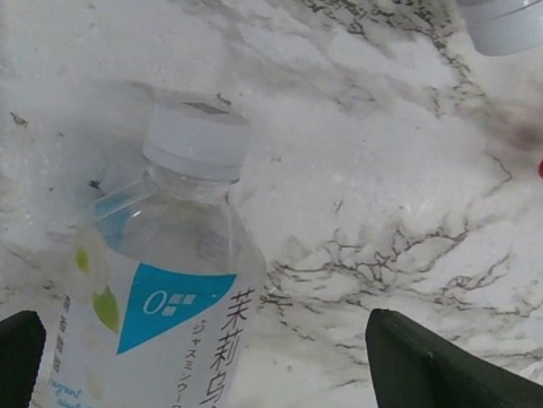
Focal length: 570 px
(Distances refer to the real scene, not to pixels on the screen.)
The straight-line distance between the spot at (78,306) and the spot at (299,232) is 9.2 cm.
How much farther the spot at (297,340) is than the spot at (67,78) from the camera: 5.5 cm.
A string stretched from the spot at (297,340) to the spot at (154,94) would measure 11.9 cm.
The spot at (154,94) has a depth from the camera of 19.5 cm.
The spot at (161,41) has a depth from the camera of 18.9 cm.
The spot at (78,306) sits 16.5 cm from the camera.
